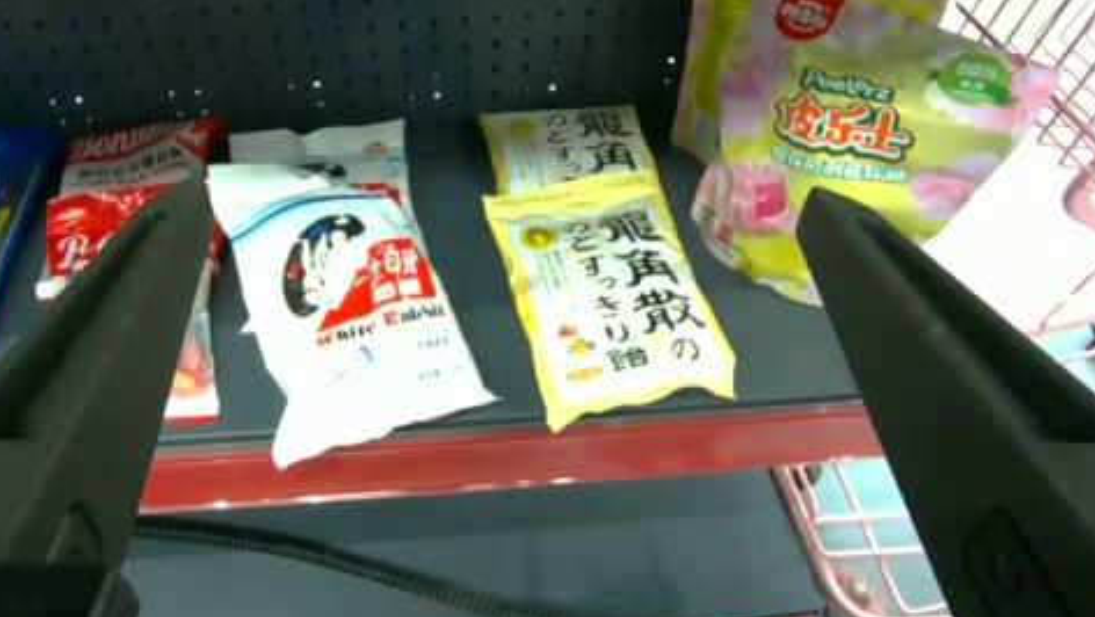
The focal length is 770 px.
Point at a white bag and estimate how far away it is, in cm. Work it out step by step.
Location: (370, 360)
Endpoints: (251, 315), (427, 261)
Size in pixels = √((427 − 251)² + (315 − 261)²) = 184 px
Physical size ≈ 11.2 cm
Distance = focal length × physical size / size in pixels = 770 × 11.2 / 184 = 46.9 cm
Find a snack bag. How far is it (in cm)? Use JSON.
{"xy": [880, 110], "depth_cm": 42.3}
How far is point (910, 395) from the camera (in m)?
0.098
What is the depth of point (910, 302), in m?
0.100
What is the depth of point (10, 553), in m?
0.067
